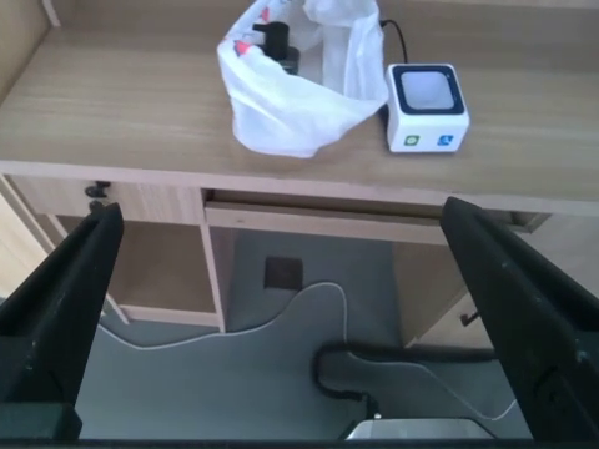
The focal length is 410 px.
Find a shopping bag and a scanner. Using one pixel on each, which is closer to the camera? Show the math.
Shopping bag: at (298, 86), depth: about 44.8 cm
Scanner: at (426, 106), depth: about 50.0 cm
Depths: 44.8 < 50.0
Answer: shopping bag
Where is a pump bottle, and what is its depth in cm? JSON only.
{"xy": [278, 36], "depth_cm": 46.8}
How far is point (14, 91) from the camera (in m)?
0.592
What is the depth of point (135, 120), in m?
0.559
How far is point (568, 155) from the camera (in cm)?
53.7
